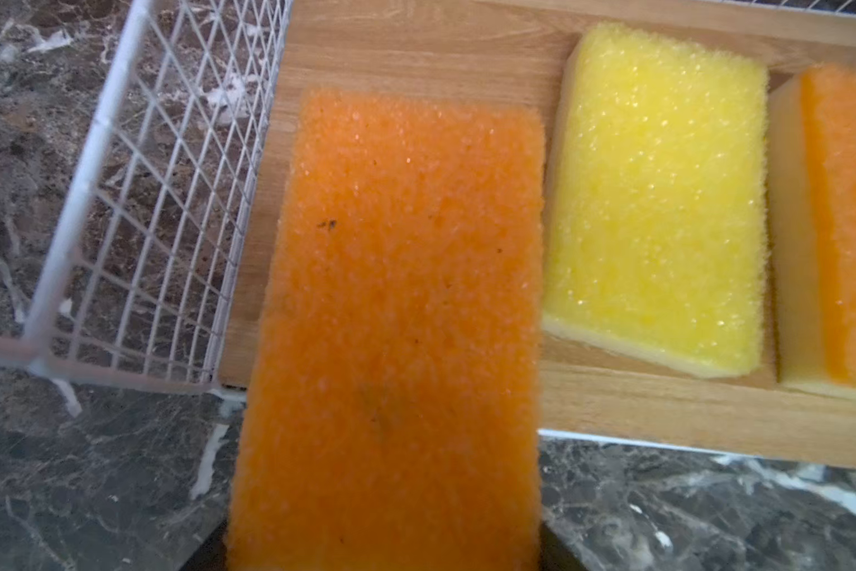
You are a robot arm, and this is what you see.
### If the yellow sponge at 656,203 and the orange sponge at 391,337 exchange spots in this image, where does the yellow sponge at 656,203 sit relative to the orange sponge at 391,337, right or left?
left

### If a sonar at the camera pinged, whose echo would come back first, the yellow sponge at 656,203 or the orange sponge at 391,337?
the orange sponge

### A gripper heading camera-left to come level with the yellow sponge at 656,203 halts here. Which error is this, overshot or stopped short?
overshot

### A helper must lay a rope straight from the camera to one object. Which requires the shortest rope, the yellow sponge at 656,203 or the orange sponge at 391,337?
the orange sponge

